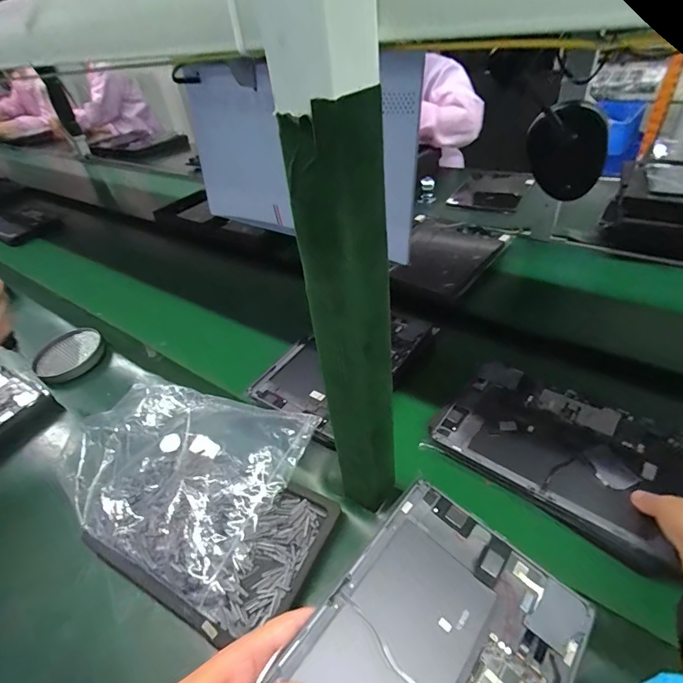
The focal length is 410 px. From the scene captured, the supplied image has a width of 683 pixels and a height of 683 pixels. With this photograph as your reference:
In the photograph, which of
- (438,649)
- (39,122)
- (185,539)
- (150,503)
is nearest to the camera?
(438,649)

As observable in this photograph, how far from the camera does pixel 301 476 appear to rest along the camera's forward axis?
18.49 inches

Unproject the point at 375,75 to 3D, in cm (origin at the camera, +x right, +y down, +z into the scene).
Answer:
(1.7, -13.4, 20.6)

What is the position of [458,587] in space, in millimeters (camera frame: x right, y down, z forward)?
(95, 201, 338)

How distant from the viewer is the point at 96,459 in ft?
1.616

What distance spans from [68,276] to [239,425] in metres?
0.917

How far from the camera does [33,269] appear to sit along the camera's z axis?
1100mm

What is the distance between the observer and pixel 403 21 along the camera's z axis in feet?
0.668

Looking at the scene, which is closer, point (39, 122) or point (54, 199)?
point (54, 199)

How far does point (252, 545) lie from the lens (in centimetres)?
41.8

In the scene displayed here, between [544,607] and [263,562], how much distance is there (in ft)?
0.826

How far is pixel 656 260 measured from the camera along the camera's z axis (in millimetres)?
761

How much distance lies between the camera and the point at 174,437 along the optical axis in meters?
0.525

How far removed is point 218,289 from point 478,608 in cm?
117.7

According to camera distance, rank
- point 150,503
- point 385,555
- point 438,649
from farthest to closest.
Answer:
point 150,503 → point 385,555 → point 438,649

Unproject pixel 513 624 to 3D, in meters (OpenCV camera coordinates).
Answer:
(0.133, 0.219, 0.322)

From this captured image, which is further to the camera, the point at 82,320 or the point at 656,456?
the point at 82,320

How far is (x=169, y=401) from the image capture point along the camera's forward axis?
0.588 meters

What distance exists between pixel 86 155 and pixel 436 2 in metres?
1.850

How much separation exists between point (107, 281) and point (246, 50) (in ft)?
3.494

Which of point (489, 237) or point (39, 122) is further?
point (39, 122)

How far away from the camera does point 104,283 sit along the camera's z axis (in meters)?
1.150

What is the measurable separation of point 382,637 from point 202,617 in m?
0.174
